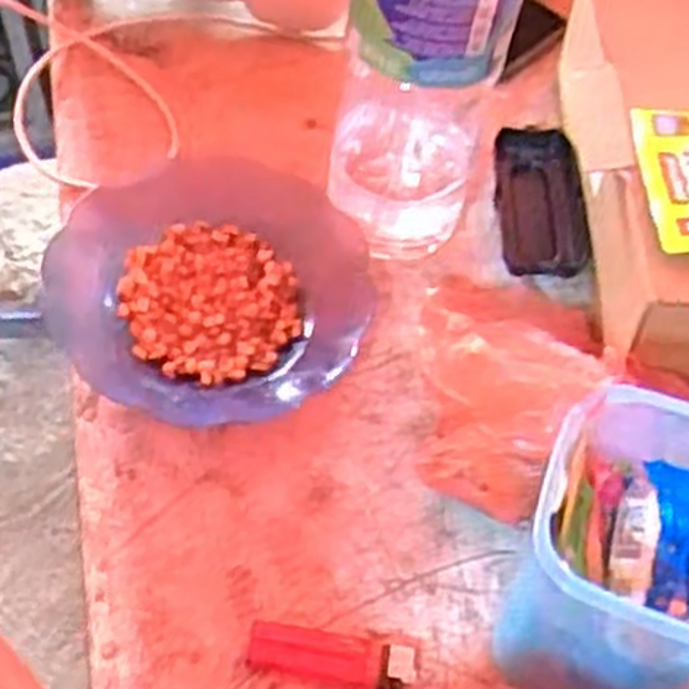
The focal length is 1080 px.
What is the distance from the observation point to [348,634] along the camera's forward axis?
21.51 inches

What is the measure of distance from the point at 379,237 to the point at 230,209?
0.10 m

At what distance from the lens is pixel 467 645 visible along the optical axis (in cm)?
55.5

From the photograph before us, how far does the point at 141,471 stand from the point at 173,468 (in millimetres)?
17

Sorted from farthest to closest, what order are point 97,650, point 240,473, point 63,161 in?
point 63,161 > point 240,473 > point 97,650

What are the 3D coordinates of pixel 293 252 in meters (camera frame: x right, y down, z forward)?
(-0.032, -0.058, 0.670)

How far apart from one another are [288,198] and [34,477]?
3.127ft

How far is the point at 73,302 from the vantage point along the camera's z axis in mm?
589

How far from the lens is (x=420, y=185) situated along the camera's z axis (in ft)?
2.17

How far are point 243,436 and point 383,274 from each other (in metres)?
0.14

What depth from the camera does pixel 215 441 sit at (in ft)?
1.96

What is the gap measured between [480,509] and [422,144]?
0.23 m

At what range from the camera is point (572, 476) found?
17.48 inches

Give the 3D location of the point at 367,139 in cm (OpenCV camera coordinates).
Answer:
(1.4, -12.9, 67.4)

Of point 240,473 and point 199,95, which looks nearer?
point 240,473

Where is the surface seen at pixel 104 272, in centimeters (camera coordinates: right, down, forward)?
(-14.3, -4.3, 63.5)

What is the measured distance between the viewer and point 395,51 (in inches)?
20.71

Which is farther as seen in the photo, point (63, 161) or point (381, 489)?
point (63, 161)

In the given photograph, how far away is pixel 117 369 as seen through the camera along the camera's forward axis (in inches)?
23.29

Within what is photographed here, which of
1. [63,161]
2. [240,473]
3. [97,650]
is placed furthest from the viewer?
[63,161]

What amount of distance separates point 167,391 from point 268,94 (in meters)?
0.26

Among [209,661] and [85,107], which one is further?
[85,107]

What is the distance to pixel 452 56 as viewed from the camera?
20.76 inches
